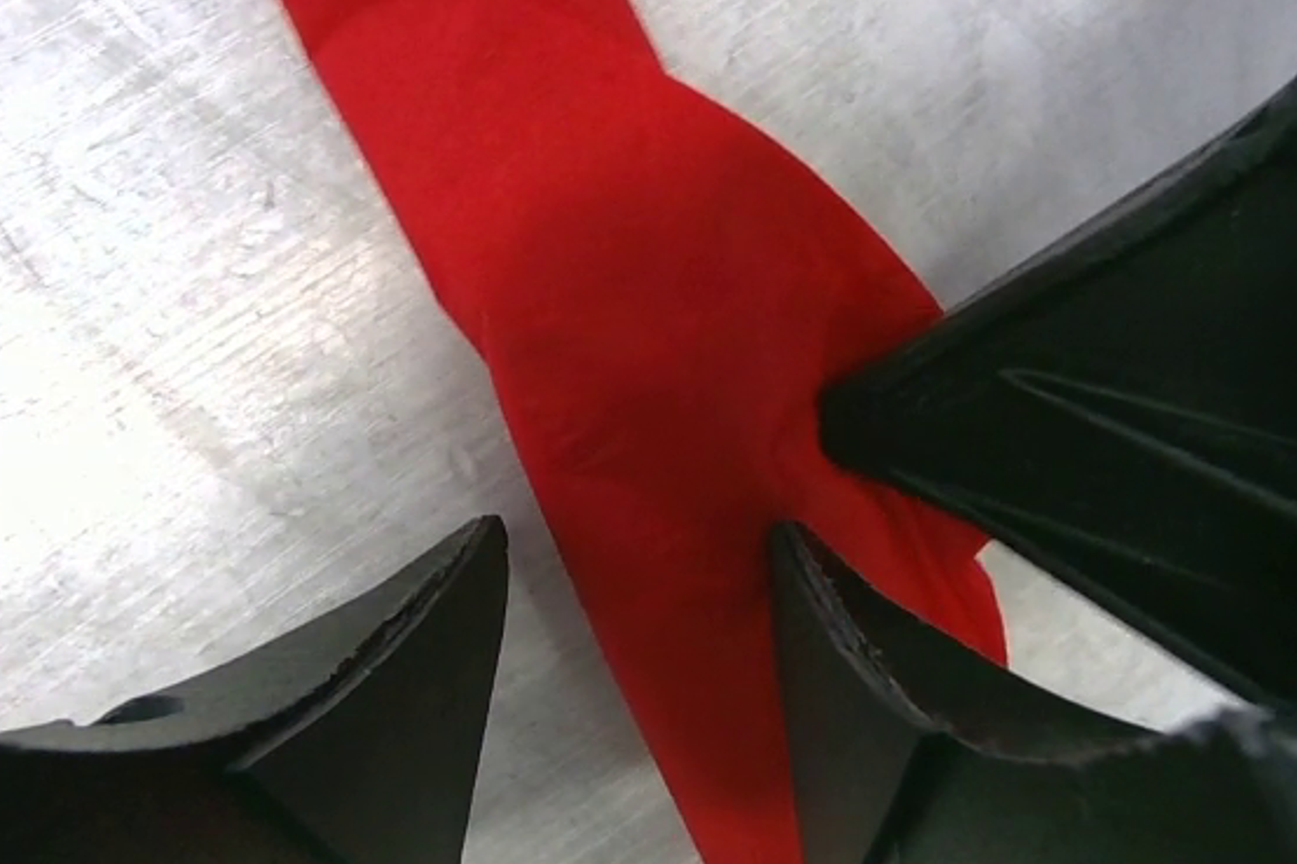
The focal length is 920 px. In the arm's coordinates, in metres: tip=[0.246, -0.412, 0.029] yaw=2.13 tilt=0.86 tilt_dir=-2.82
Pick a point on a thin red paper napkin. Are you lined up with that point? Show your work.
Thin red paper napkin: pixel (659, 286)
Spot straight below the gripper: (640, 537)
Error right in the picture ≈ 0.001 m
Error up in the picture ≈ 0.039 m
Picture right, in the arm's axes = (cos(yaw), sin(yaw)) = (cos(2.13), sin(2.13)) = (-0.531, 0.848)
Picture up, in the arm's axes = (-sin(yaw), cos(yaw)) = (-0.848, -0.531)
Move = error right × picture right + error up × picture up = 0.001 × (-0.531, 0.848) + 0.039 × (-0.848, -0.531) = (-0.034, -0.020) m
Target = tip + move = (0.246, -0.412) + (-0.034, -0.020) = (0.212, -0.432) m
Length of the move = √((-0.034)² + (-0.020)²) = 0.039 m
Lined up (within 0.02 m)? 0.039 ≥ 0.02, so no
